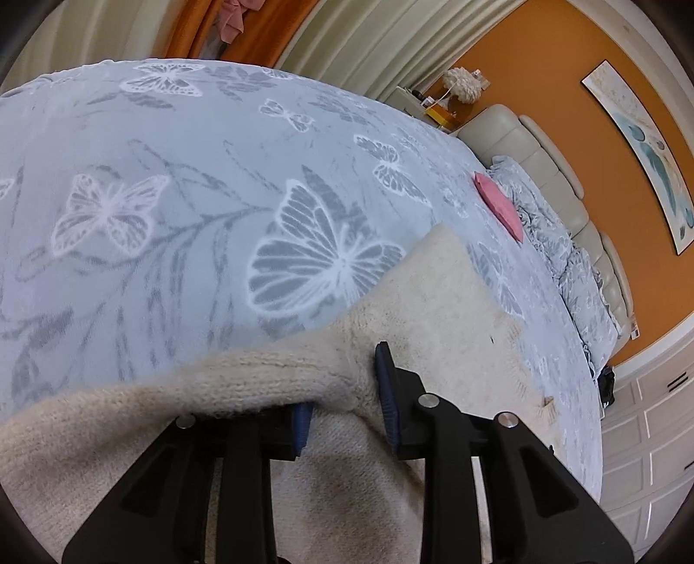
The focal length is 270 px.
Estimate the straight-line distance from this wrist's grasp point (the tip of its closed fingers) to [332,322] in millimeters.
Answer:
18

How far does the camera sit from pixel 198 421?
63 millimetres

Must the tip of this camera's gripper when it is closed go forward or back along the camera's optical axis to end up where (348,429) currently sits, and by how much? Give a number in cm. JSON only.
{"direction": "back", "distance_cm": 2.2}

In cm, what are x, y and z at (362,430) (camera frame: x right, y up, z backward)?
(0.8, -6.9, -11.1)

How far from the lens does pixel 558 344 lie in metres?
0.499

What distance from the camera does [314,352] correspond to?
0.099 m

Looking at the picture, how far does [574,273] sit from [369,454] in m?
1.365

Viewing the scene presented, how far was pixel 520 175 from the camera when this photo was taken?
3.466 feet

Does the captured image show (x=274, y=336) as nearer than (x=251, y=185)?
Yes

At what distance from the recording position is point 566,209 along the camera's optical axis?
3.622 feet

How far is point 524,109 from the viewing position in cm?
118.7

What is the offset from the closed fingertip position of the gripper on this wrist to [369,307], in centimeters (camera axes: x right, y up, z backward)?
(1.4, 2.0, -2.6)

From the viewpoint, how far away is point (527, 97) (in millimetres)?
1138

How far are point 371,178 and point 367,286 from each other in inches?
5.60

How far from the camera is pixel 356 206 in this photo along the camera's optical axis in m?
0.216

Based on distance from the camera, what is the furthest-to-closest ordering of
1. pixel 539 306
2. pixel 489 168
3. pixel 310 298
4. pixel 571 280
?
pixel 489 168 → pixel 571 280 → pixel 539 306 → pixel 310 298

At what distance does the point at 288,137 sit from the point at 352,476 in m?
0.256

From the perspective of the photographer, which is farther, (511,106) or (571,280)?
(511,106)

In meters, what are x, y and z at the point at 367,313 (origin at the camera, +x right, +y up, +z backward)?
(0.013, -0.017, -0.153)

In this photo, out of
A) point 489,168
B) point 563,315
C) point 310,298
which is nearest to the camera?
point 310,298

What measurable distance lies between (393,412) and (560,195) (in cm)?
168.6

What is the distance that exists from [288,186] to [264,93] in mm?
166

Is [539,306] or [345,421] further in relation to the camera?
[539,306]

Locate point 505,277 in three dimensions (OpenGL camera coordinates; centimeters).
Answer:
(28.0, 1.0, -40.6)

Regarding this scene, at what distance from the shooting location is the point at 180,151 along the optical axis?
134 mm

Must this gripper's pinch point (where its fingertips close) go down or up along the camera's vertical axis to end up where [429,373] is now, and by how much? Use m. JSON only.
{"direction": "down", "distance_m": 0.023}

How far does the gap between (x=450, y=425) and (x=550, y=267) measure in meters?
1.274
